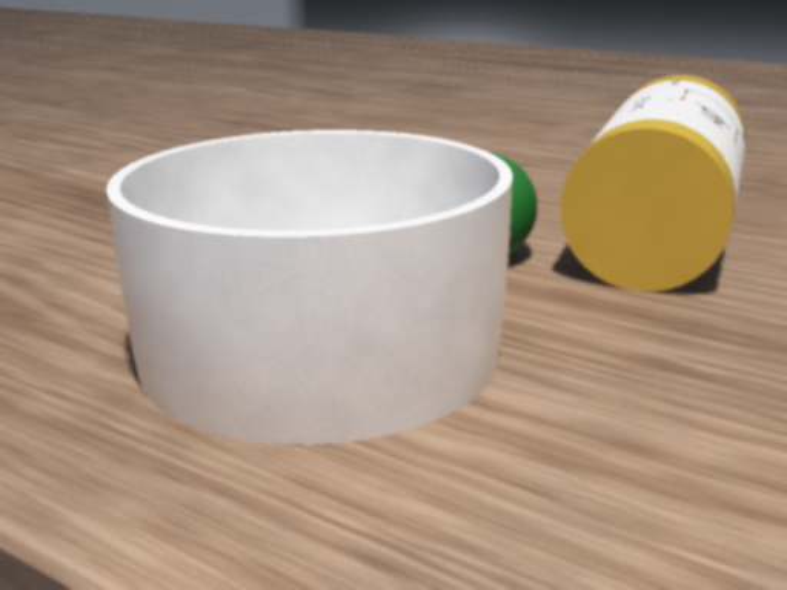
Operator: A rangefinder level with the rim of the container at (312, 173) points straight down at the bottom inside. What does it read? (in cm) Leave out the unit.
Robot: 4.7
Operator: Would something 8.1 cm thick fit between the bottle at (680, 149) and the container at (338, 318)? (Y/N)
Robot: N
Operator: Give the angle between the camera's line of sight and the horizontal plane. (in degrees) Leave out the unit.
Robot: 22
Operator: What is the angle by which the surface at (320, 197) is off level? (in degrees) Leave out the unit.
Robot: 89
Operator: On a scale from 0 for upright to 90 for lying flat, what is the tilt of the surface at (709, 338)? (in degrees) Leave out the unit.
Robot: 90
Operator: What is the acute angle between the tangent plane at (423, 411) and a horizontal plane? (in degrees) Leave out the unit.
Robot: 85
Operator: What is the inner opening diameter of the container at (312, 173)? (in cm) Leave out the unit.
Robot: 9.6
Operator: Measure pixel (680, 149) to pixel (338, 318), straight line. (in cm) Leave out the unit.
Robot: 13.3
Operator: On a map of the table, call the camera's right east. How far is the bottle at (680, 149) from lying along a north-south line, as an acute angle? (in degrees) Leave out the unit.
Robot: 21
